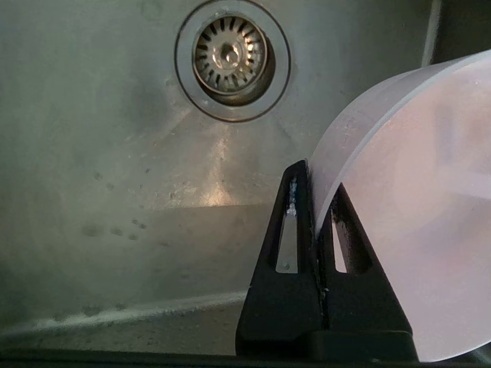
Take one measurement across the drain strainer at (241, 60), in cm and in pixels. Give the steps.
Real size ≈ 11.8 cm
Edges: (175, 60), (289, 60)
Size in the image = 289 - 175 = 114 px
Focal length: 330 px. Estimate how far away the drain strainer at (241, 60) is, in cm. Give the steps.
Distance = focal length * real size / size in the image = 330 * 11.8 / 114 = 34.2 cm
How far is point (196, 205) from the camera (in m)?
0.36
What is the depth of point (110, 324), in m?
0.34
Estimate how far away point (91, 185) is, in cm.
32.1
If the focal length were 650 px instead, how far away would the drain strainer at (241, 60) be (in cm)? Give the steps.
Distance = focal length * real size / size in the image = 650 * 11.8 / 114 = 67.3 cm
